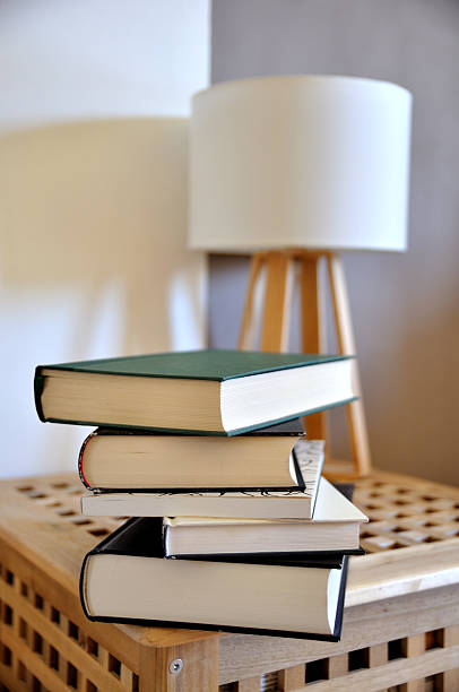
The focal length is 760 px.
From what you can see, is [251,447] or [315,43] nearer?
[251,447]

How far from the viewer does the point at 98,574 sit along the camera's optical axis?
0.61 meters

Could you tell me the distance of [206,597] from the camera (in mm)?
604

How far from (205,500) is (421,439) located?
2.83ft

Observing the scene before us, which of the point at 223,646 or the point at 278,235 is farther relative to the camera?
the point at 278,235

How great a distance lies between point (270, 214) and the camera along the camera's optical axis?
101cm

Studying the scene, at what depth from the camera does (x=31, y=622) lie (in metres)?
0.81

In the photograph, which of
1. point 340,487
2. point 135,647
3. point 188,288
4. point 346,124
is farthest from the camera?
point 188,288

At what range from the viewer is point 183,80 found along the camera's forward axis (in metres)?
1.23

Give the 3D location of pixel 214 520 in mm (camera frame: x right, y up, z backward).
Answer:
(-12, -137, -598)

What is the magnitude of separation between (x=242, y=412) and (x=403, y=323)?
83 cm

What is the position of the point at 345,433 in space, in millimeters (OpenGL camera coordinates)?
(211, -160, -1392)

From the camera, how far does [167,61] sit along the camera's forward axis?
1214 mm

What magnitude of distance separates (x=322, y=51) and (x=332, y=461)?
697mm

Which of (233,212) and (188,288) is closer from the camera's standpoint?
(233,212)

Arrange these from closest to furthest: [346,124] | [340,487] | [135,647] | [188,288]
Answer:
[135,647] → [340,487] → [346,124] → [188,288]

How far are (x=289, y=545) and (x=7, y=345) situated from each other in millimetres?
633

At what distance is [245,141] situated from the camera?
1.02m

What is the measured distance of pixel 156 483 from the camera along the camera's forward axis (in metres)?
0.62

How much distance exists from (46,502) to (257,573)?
440 mm

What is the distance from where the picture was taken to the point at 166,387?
62cm

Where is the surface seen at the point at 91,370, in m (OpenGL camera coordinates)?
(-0.12, -0.02, -0.64)

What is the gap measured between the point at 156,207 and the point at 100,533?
57 cm
